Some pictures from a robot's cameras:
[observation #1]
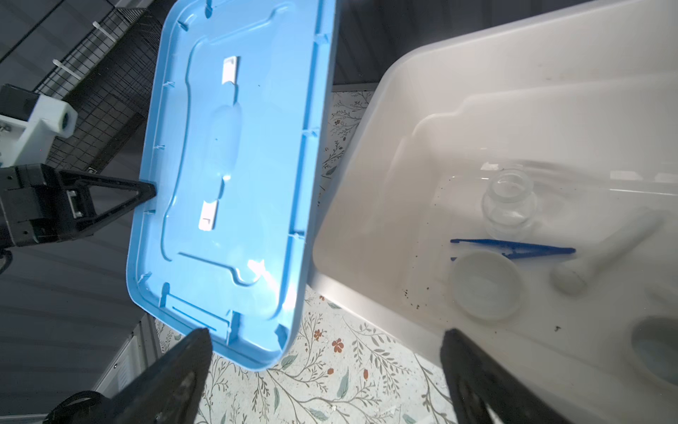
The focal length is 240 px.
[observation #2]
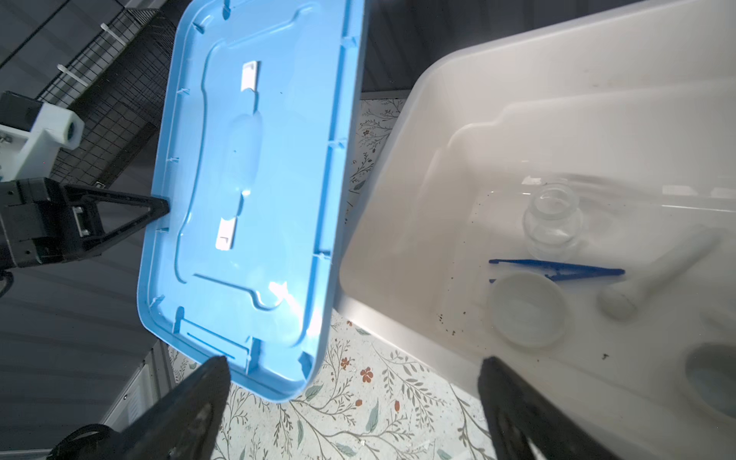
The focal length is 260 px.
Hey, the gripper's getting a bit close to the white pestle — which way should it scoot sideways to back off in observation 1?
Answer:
left
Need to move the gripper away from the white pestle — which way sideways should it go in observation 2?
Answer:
left
